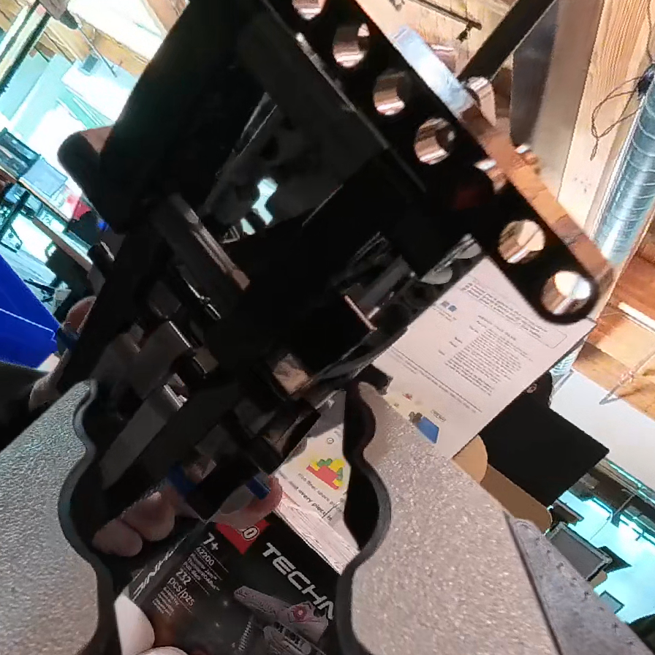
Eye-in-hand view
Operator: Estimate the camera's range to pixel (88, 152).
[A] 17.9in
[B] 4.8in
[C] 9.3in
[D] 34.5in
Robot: [B]
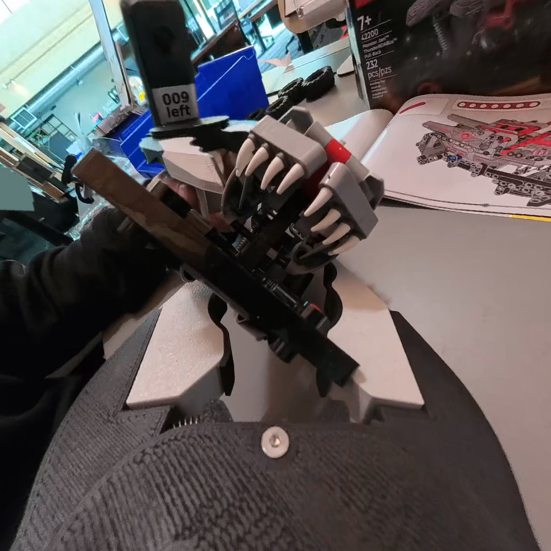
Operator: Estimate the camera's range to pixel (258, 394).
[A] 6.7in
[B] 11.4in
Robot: [A]
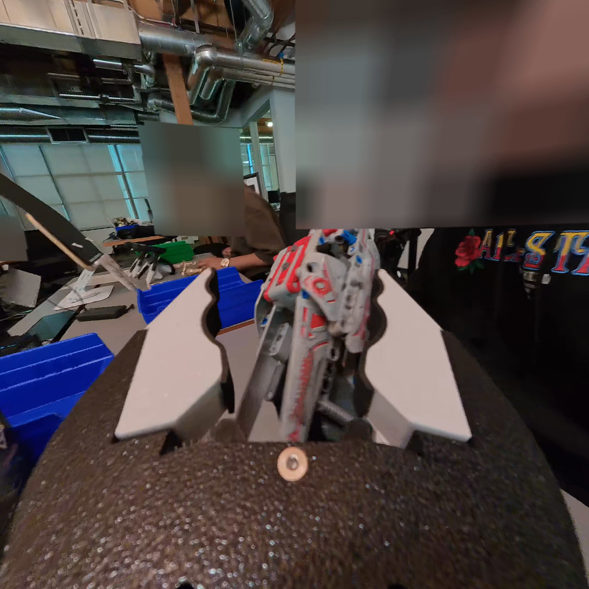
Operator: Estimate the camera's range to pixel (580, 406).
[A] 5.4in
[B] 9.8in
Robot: [B]
